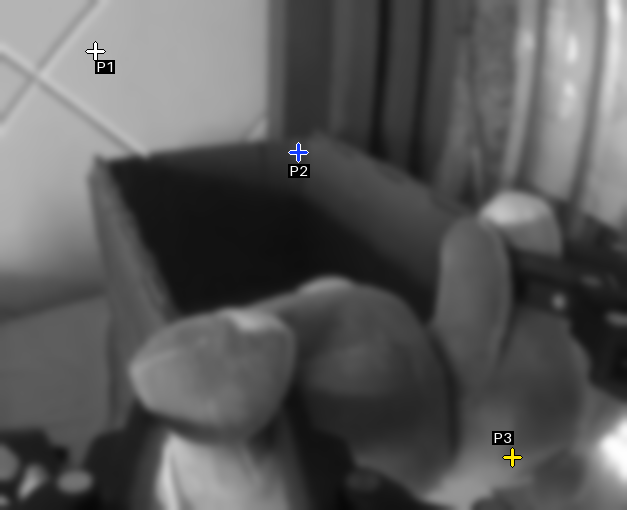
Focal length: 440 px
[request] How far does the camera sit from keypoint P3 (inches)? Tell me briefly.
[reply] About 5.3 in from the camera.
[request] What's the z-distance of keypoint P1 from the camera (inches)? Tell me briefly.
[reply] 25.4 in.
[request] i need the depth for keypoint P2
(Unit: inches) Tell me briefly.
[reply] Its depth is about 31.2 in.
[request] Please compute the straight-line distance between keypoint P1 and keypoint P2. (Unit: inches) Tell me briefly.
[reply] 16.1 in
